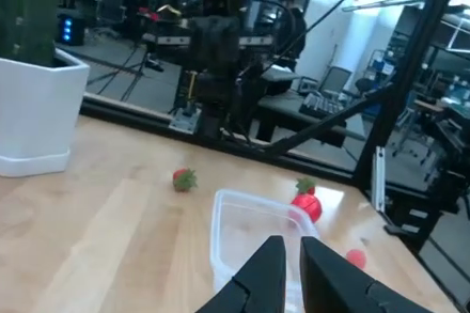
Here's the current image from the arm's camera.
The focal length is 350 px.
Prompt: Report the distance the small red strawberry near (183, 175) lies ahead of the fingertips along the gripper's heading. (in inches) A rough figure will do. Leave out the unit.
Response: 15

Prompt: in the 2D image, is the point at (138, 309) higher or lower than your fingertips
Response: lower

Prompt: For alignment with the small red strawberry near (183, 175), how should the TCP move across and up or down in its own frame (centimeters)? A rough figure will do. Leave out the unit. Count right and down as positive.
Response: (-13, 9)

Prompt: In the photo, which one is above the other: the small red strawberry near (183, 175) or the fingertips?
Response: the small red strawberry near (183, 175)

